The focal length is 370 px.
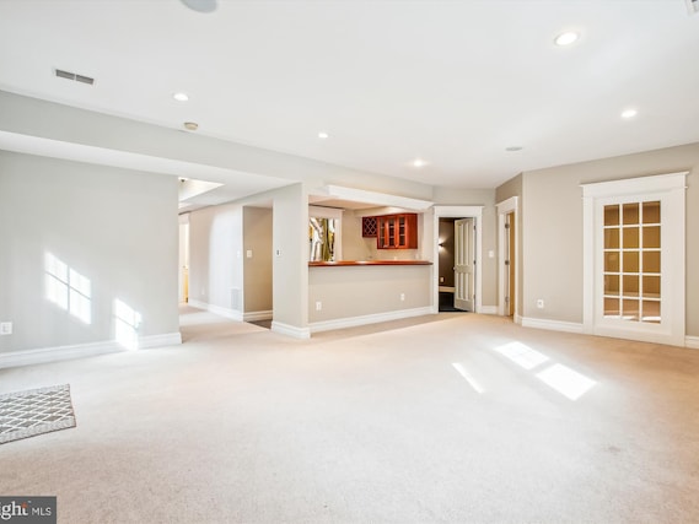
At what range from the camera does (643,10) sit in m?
2.00

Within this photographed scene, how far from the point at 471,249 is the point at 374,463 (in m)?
6.09

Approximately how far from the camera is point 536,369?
11.6 ft

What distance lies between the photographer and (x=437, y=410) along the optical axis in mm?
2639

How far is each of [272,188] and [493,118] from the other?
3198 millimetres

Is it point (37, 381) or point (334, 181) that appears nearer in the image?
point (37, 381)

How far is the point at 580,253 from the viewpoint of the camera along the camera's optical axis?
17.1ft

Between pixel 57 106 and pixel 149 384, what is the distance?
2585 millimetres

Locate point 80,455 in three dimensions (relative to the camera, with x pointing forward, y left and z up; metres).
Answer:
(2.13, 1.49, -1.08)

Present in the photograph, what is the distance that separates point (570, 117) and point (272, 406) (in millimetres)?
3775

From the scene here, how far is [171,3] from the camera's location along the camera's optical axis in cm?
205

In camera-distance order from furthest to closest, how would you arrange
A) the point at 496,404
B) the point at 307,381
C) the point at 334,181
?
the point at 334,181, the point at 307,381, the point at 496,404

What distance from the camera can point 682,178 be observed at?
4300mm

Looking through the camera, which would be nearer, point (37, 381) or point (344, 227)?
point (37, 381)

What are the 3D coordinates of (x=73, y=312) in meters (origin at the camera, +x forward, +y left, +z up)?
(4.16, 2.99, -0.55)

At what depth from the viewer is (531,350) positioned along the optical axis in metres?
4.28

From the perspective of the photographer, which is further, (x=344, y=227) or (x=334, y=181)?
(x=344, y=227)

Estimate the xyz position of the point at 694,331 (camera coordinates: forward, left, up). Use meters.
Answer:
(4.28, -4.14, -0.84)

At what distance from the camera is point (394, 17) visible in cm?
212

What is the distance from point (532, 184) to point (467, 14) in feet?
13.8

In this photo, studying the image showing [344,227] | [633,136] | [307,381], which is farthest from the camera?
[344,227]

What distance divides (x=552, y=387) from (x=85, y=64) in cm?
439

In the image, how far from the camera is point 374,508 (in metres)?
1.63
